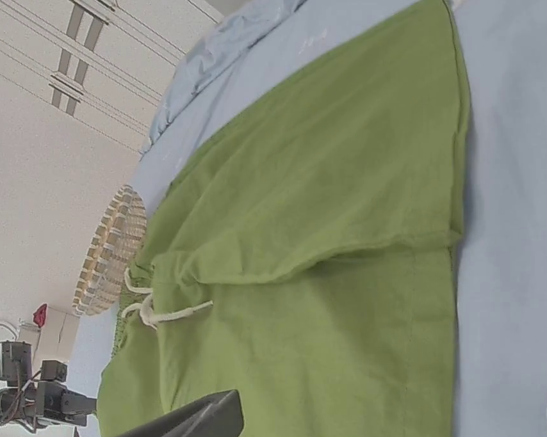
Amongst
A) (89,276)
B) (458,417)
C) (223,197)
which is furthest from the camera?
(89,276)

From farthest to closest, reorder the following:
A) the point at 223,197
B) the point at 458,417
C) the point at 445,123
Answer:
the point at 223,197, the point at 445,123, the point at 458,417

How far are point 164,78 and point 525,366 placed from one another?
197.2 cm

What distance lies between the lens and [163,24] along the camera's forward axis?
1428 mm

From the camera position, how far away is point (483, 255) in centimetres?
12.3

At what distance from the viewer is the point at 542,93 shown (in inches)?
4.99

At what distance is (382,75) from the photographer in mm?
239

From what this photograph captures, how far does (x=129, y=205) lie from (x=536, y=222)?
64.1 centimetres

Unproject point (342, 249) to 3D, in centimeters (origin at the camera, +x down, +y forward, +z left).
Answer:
(1.6, 16.2, -3.3)

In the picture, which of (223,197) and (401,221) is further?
(223,197)

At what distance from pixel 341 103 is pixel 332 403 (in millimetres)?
215

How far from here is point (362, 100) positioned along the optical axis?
0.781ft

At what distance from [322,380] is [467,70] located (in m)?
0.208

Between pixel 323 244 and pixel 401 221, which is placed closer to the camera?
pixel 401 221

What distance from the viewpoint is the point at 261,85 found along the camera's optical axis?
50.5 cm

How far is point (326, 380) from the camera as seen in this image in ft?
0.528

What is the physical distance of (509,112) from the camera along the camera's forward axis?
0.460 feet

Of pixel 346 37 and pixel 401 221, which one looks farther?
pixel 346 37

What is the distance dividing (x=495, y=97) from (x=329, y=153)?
114mm

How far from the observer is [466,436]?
0.097 m

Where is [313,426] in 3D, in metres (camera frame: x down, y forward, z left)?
(0.108, 0.156, -0.015)

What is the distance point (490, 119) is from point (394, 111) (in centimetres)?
6.7

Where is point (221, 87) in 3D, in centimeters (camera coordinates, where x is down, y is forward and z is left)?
(-28.6, 73.5, 12.4)
